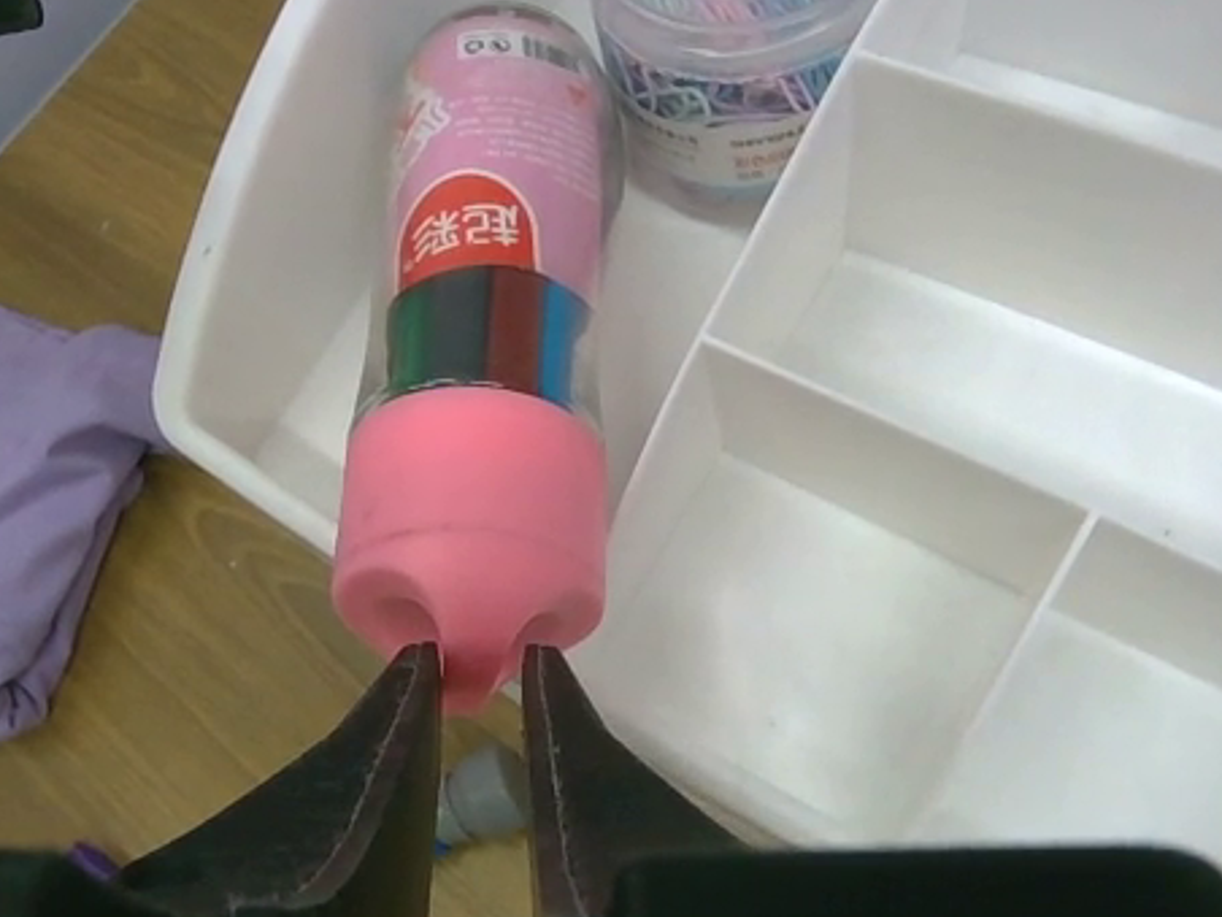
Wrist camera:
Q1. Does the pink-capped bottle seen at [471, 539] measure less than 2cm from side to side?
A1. No

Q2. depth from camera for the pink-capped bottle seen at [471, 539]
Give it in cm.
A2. 14.8cm

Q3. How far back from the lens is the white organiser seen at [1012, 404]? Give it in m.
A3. 0.201m

